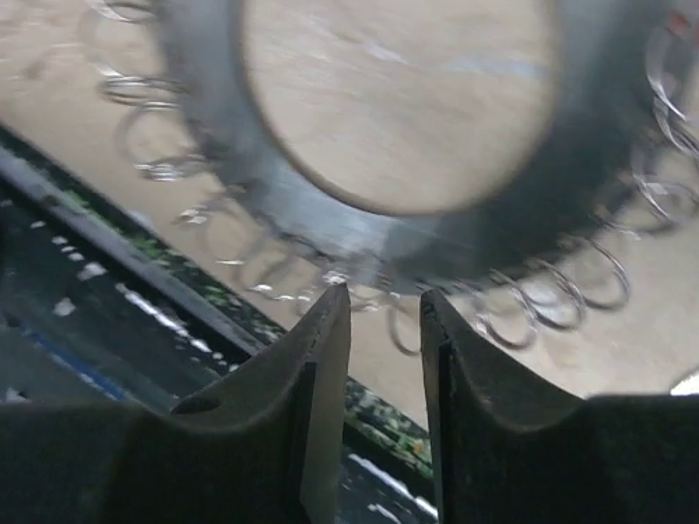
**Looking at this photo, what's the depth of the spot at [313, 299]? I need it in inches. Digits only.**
7.5

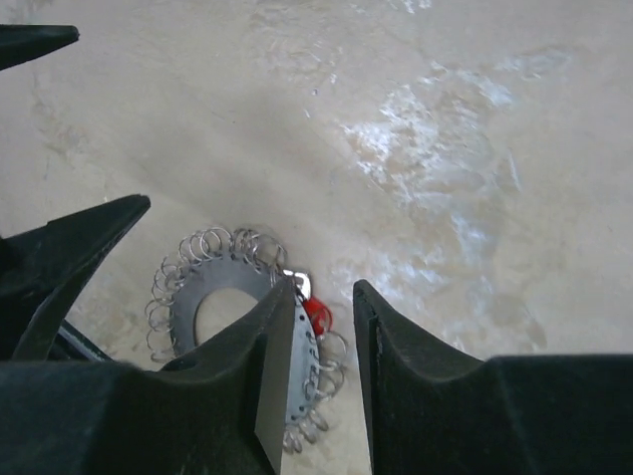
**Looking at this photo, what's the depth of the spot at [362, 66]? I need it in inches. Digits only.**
8.9

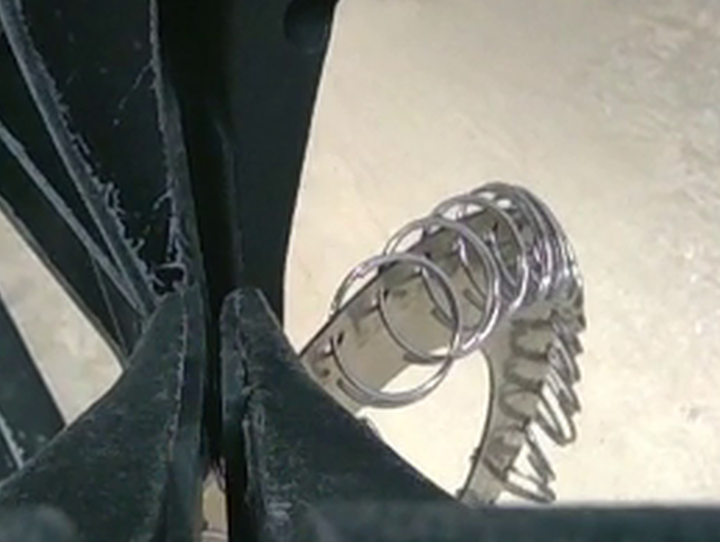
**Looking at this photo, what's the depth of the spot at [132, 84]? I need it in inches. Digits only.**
5.2

